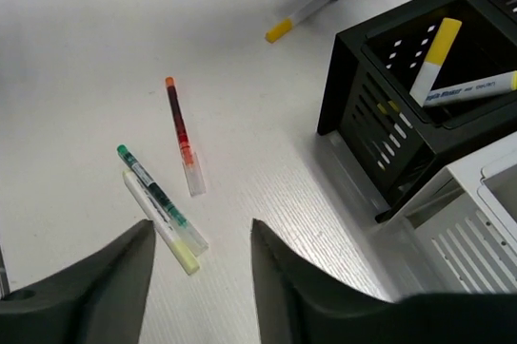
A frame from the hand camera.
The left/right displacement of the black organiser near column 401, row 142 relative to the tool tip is 13 cm to the right.
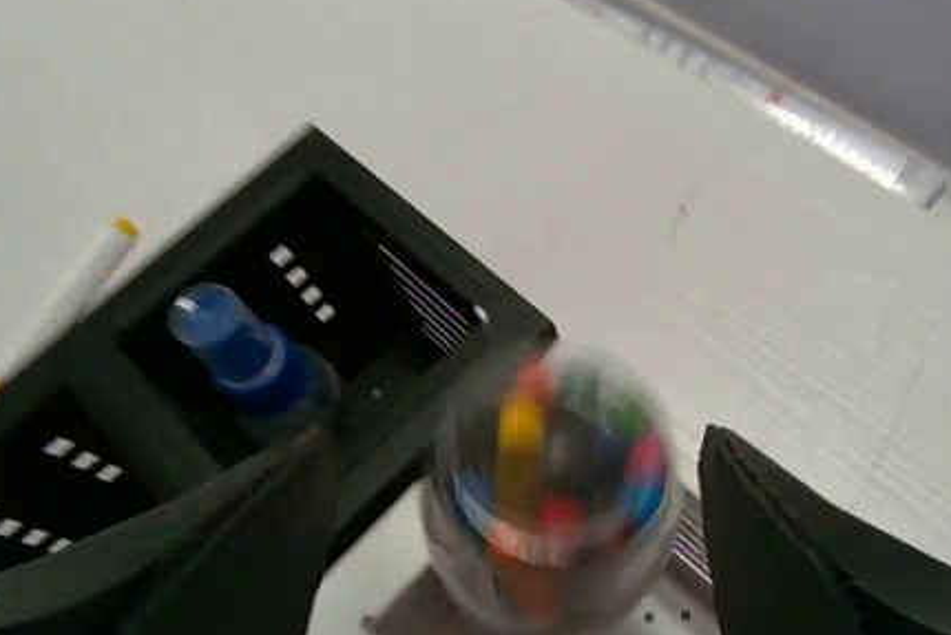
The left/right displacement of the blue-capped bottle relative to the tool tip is 7 cm to the left.
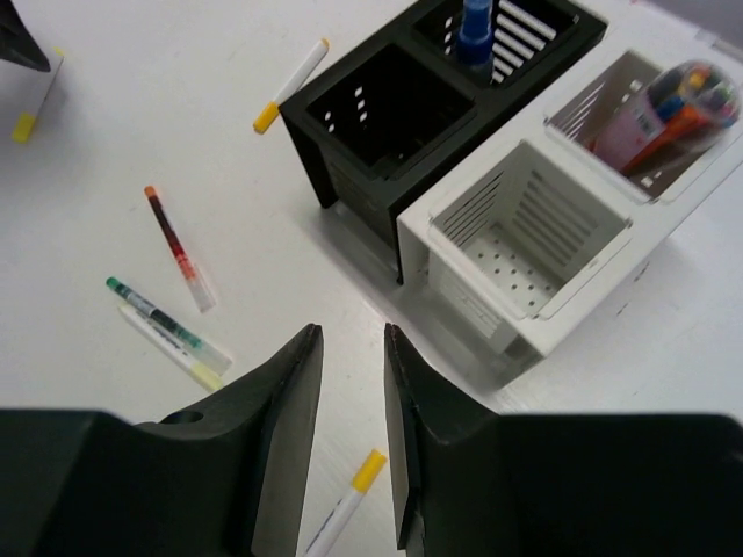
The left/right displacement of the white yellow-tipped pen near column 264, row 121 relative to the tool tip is 10 cm to the left.
